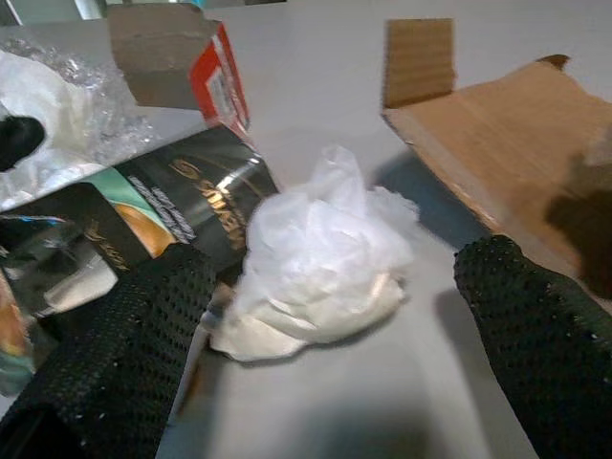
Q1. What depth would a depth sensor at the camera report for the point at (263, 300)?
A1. Its depth is about 11 cm.

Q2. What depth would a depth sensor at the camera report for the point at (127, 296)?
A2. Its depth is about 7 cm.

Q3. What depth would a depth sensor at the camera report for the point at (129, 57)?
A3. Its depth is about 24 cm.

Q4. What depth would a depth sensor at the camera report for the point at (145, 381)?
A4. Its depth is about 7 cm.

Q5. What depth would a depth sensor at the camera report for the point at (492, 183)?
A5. Its depth is about 14 cm.

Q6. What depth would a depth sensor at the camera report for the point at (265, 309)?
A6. Its depth is about 11 cm.

